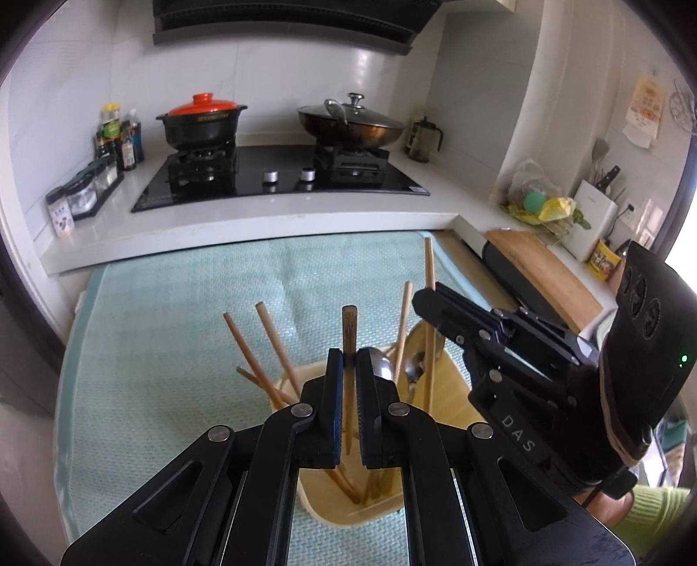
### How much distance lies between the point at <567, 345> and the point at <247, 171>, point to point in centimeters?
71.5 cm.

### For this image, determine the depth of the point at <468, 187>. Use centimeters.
84.1 cm.

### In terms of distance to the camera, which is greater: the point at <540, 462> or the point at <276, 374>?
The point at <276, 374>.

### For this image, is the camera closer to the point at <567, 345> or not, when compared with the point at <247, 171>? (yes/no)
Yes.

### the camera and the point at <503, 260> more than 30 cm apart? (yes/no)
Yes.

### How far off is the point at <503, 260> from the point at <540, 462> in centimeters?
54.4 cm.

